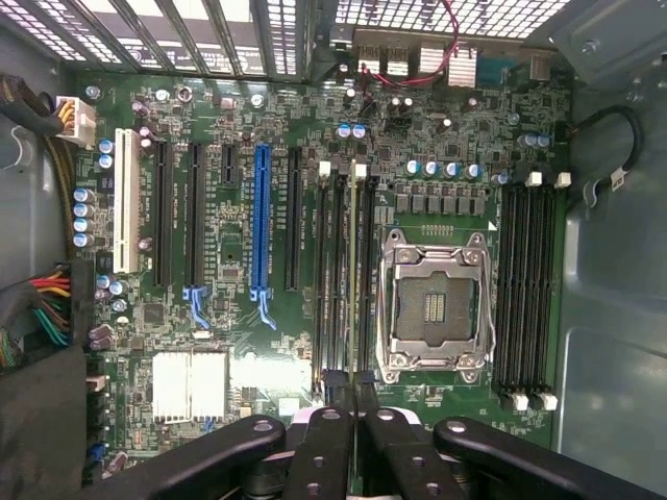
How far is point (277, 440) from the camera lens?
0.313ft

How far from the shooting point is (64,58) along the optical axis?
23.7 centimetres

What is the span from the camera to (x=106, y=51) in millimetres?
227

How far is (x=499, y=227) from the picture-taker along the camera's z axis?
11.04 inches

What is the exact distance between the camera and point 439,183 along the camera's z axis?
27.5 cm

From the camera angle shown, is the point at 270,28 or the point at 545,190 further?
the point at 545,190

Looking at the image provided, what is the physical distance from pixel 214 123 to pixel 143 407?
0.19 m

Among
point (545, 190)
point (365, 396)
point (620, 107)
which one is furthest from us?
point (545, 190)

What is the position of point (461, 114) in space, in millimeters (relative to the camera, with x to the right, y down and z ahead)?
(86, -94, 274)

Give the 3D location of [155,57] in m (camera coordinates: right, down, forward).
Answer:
(-0.102, -0.114, 0.236)

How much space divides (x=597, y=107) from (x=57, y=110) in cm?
31.9

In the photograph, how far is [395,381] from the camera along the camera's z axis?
27.8 cm

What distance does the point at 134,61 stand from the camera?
24.2 centimetres

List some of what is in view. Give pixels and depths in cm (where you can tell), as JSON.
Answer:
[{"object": "CPU socket", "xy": [433, 302], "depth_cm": 27.6}, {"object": "ram", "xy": [353, 271]}]

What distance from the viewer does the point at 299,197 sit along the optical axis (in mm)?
263

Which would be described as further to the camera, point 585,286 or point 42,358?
point 585,286

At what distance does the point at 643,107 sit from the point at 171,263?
11.37 inches

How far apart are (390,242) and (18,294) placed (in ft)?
0.68
